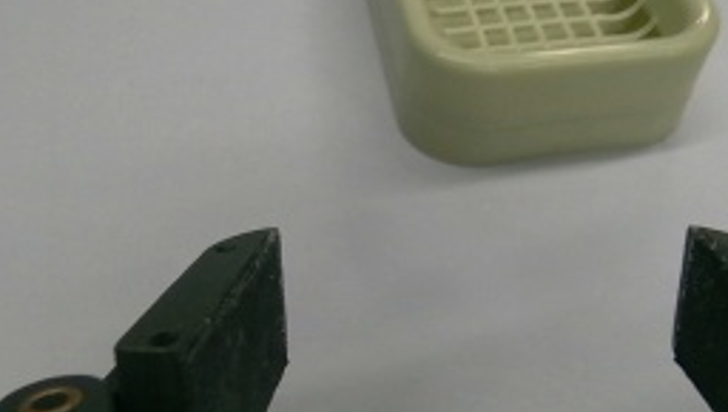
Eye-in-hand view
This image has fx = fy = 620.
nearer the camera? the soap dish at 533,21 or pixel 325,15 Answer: Should be the soap dish at 533,21.
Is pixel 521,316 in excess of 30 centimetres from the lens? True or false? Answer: false
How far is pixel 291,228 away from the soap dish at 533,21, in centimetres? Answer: It's about 9.5 centimetres.
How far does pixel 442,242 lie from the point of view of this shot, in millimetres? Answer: Close to 156 millimetres.
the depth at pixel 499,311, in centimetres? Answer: Its depth is about 14.4 centimetres.
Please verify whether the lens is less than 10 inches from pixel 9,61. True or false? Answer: true
